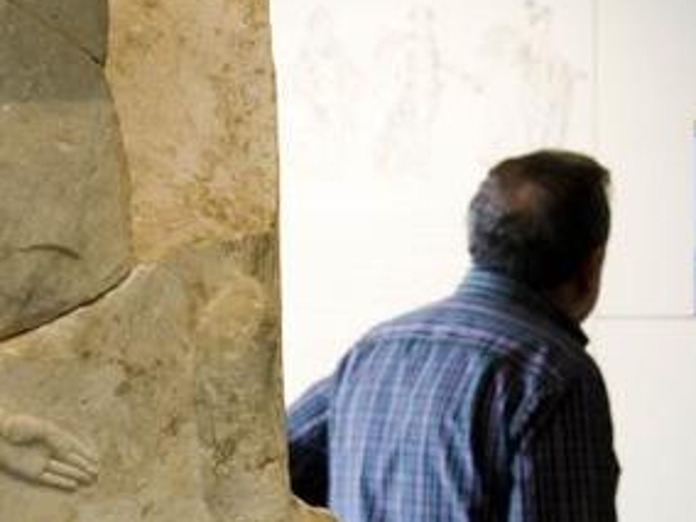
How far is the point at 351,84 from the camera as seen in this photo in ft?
21.0

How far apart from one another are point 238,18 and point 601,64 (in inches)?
120

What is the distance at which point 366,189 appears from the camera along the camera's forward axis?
21.0 feet

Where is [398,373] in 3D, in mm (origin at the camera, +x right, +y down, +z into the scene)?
(81, 182, 5166)

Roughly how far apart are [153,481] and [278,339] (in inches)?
8.5

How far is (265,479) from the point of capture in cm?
312

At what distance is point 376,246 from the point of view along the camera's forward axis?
641 centimetres

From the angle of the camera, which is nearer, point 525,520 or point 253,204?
point 253,204

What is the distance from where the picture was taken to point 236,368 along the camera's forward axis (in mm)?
3100

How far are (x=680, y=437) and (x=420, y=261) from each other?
24.6 inches

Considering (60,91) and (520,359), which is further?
(520,359)

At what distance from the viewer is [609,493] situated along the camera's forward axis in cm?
509

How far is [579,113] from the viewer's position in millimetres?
6346

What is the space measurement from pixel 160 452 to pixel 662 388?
3.38m

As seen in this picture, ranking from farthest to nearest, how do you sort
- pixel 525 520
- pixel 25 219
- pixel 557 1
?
pixel 557 1
pixel 525 520
pixel 25 219

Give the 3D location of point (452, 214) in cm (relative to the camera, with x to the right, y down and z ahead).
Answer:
(21, -9, 641)

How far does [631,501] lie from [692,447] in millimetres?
168

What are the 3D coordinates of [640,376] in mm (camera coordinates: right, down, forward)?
(580, 228, 6345)

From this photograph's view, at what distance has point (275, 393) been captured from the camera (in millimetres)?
3179

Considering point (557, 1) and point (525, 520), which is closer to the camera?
point (525, 520)

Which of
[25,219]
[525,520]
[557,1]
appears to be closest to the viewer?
[25,219]

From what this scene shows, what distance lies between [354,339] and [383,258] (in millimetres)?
173

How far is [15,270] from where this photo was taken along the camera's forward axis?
3.03 meters
